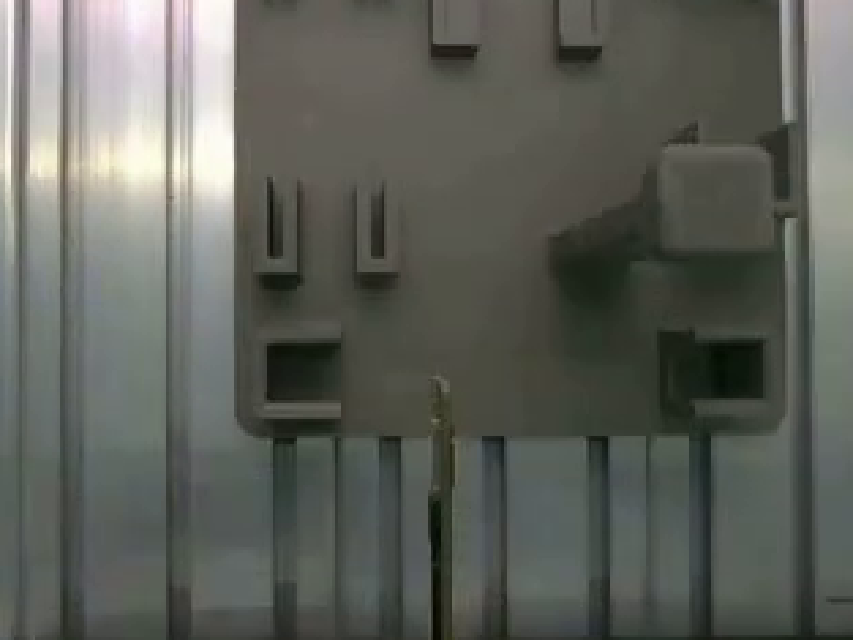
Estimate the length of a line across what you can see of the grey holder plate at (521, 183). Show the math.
True size: about 19.9 cm
Edges: (238, 147), (794, 147)
Size in pixels = 794 - 238 = 556 px
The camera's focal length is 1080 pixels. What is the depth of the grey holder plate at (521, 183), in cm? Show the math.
Distance from the camera = focal length * true size / size in pixels = 1080 * 19.9 / 556 = 38.7 cm
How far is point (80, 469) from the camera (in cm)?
40.3
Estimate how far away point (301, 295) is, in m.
0.40
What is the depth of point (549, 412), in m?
0.41
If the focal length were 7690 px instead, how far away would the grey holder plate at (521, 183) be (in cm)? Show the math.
Distance from the camera = focal length * true size / size in pixels = 7690 * 19.9 / 556 = 275.2 cm
